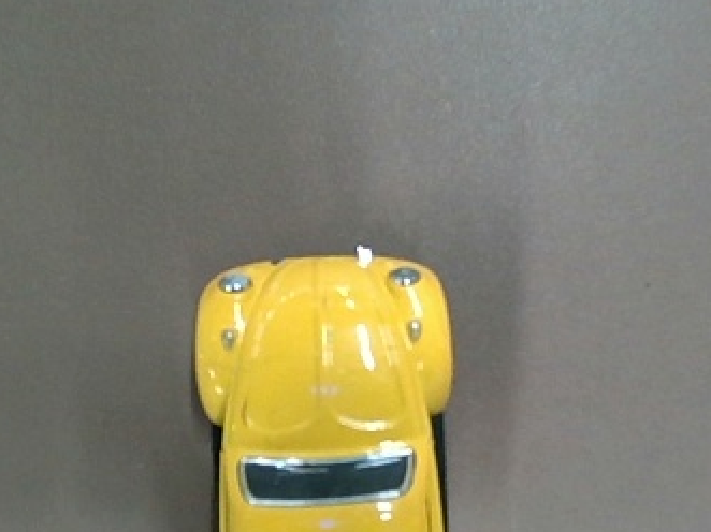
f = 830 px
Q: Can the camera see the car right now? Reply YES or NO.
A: YES
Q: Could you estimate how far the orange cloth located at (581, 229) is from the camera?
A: not found
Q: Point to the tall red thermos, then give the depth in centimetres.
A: tall red thermos not visible
